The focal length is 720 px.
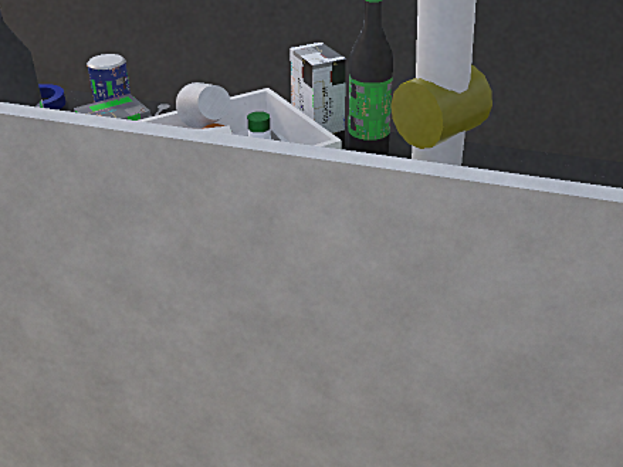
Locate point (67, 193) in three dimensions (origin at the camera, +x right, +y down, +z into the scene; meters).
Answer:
(-0.228, -0.037, 0.676)

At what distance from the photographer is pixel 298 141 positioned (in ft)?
4.381

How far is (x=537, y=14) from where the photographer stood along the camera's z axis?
145.6 cm

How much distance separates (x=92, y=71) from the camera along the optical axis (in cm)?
141.7

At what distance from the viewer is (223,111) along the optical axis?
4.099 feet

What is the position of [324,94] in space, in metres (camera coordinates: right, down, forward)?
(0.023, -0.248, 1.277)

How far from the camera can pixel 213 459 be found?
0.843 meters

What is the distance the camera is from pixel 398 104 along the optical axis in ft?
3.576

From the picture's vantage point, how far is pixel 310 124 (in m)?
1.275

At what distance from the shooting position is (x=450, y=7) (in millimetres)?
977

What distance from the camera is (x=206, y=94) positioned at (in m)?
1.233

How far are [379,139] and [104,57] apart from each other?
23.27 inches

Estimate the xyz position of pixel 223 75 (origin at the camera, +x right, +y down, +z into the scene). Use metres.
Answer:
(-0.216, -0.388, 1.761)

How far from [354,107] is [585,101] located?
0.574 m

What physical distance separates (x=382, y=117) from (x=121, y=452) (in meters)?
0.703
